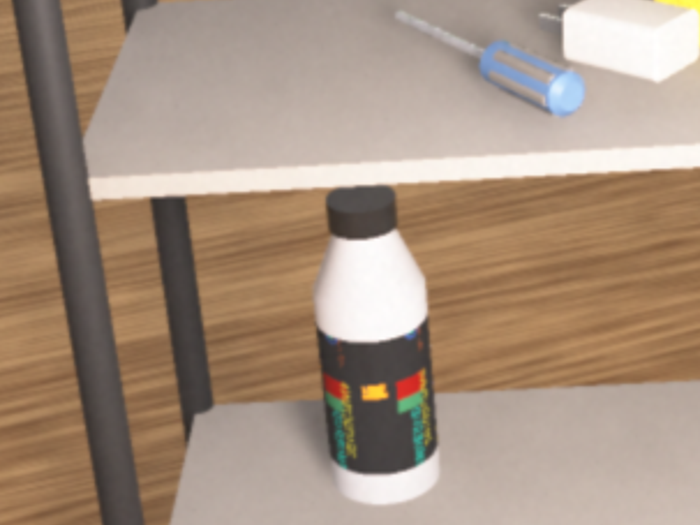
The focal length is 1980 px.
What is the distance between the camera and the charger near x=627, y=35? Report lengths in centimetres. Reply in plain English. -> The distance between the lens and the charger near x=627, y=35 is 74.4 cm.
What distance is the surface at x=631, y=84 from the camera at? Report lengths in centimetres. Reply in plain English. -> The range from the camera to the surface at x=631, y=84 is 74.7 cm.
Please tell me the depth of the screwdriver near x=518, y=70 as seen from the camera. Report lengths in centimetres. Reply in plain English. -> From the lens, the screwdriver near x=518, y=70 is about 73.0 cm away.
Estimate the true distance between the surface at x=631, y=84 and the charger near x=627, y=35. Report lengths in centimetres. Reply in plain English. -> From the surface at x=631, y=84 to the charger near x=627, y=35 it is 1.8 cm.
is the camera less than 200 cm away from the bottle near x=375, y=352
(Y/N) -> Y
i need the depth for the surface at x=98, y=146
Report lengths in centimetres. Reply in plain English. -> The distance from the camera to the surface at x=98, y=146 is 73.7 cm.
Give me the range from the camera to the surface at x=601, y=116. Report lengths in centimetres. Reply in plain English. -> The surface at x=601, y=116 lies at roughly 72.2 cm from the camera.
